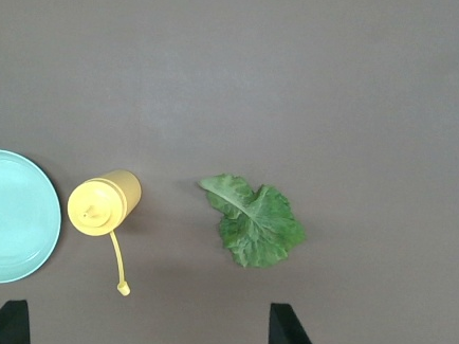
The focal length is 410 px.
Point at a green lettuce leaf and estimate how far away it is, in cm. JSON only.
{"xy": [260, 231], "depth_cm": 59.7}
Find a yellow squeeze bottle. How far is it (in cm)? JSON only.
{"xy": [101, 202], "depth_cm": 44.6}
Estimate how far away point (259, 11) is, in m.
0.599
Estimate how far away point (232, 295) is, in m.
0.619
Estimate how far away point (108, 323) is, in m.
0.626
